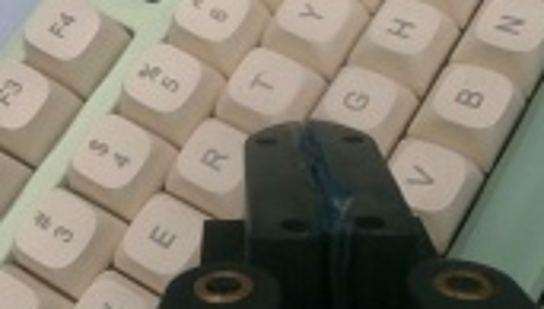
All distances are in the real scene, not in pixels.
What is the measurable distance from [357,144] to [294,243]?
2.7 centimetres

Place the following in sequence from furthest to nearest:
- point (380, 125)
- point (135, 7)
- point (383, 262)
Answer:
point (135, 7) > point (380, 125) > point (383, 262)

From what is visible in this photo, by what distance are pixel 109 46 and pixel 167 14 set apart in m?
0.015

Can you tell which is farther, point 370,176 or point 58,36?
point 58,36

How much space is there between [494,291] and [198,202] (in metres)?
0.072

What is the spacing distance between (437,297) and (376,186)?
0.022 meters

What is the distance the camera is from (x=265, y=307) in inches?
2.86

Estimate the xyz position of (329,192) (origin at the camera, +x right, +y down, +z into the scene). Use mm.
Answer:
(8, 5, 92)

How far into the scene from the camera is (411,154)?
13.1 cm

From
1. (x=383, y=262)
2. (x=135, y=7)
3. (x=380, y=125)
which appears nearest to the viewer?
(x=383, y=262)

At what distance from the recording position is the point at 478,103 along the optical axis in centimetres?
13.4

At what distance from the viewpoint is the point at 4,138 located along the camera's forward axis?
0.145 m

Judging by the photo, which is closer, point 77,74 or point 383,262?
point 383,262

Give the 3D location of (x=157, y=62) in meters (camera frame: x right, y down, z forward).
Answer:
(-0.024, -0.019, 0.146)

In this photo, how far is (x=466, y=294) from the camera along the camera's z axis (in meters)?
0.077

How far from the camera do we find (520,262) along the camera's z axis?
0.120 metres

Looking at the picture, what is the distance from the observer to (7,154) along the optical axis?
149 millimetres

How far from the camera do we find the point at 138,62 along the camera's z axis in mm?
147

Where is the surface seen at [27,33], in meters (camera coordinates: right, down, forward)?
(-0.053, -0.026, 0.151)

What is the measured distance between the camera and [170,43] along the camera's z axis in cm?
15.4

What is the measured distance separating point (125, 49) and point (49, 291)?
5.8 cm
